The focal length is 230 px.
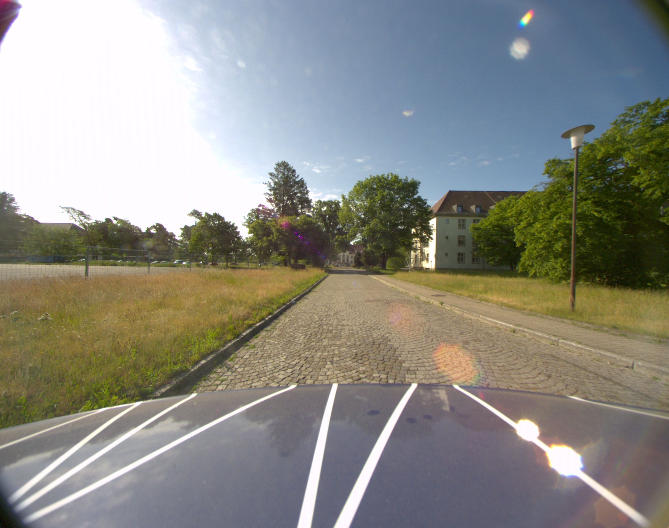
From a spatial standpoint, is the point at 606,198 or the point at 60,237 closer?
the point at 606,198

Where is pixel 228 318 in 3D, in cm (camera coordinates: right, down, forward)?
(-268, 129, 586)

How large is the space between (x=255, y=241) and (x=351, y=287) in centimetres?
3427

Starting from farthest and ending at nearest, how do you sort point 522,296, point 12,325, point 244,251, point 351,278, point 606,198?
1. point 244,251
2. point 351,278
3. point 606,198
4. point 522,296
5. point 12,325

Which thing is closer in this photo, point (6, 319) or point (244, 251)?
point (6, 319)

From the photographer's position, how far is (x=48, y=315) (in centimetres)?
501

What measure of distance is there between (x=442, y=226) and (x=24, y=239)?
117880 mm

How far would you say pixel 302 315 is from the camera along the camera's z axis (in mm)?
7792

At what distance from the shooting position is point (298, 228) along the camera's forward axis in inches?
1739

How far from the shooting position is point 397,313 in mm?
8088

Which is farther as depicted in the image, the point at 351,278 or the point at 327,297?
the point at 351,278

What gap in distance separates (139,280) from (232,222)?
1725 inches

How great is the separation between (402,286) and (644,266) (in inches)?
587

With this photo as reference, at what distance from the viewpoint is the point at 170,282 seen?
907cm

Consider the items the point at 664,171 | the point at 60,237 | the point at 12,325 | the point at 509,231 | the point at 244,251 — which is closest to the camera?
the point at 12,325

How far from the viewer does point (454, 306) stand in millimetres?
9548

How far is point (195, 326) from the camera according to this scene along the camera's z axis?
5.08 metres

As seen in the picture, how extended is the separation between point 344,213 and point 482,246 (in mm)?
26317

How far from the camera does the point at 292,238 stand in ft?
145

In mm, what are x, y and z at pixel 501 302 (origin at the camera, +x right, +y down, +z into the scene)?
(6619, 1414, 9374)

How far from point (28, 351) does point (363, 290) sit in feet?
42.4

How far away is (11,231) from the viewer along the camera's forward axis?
220 ft

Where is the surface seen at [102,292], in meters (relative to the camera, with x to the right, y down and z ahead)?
(-6.41, 0.72, 6.45)
